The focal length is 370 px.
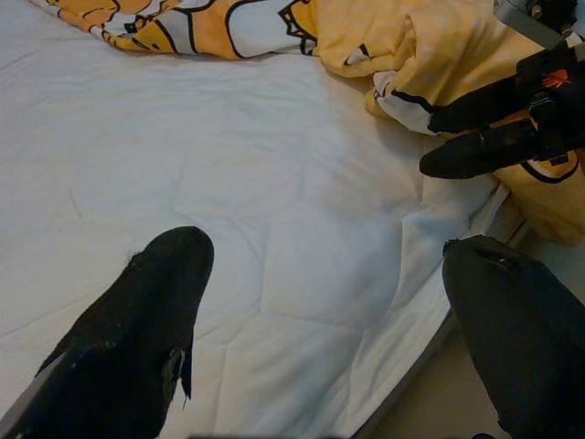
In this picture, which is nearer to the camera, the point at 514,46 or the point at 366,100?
the point at 514,46

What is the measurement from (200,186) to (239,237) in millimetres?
74

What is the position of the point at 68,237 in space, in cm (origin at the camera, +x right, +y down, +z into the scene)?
(-20.5, 1.6, 33.0)

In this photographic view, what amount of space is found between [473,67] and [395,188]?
0.119 meters

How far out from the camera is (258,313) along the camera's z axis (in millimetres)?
285

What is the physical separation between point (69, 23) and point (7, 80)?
0.163 m

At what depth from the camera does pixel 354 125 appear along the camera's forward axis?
388 millimetres

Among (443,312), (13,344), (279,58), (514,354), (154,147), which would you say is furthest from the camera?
(279,58)

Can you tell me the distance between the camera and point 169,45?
49.9cm

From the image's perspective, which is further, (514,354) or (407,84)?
(407,84)

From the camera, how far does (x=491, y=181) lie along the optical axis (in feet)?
1.263

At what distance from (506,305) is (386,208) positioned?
27.2 cm

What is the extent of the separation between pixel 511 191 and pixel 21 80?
25.48 inches

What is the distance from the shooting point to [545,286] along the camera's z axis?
0.071m

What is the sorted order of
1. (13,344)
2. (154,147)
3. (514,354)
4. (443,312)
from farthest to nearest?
(154,147) > (443,312) > (13,344) > (514,354)

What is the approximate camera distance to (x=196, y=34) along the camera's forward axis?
1.604 ft

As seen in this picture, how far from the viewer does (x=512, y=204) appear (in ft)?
1.348

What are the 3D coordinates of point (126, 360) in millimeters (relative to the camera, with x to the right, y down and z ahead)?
(-28, 23, 61)

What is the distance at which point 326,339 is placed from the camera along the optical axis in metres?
0.291

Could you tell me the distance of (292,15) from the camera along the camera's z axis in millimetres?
490

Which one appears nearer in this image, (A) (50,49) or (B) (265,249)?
(B) (265,249)

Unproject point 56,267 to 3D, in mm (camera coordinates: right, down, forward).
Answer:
(-203, 41, 311)

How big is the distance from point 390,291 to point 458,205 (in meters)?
0.116
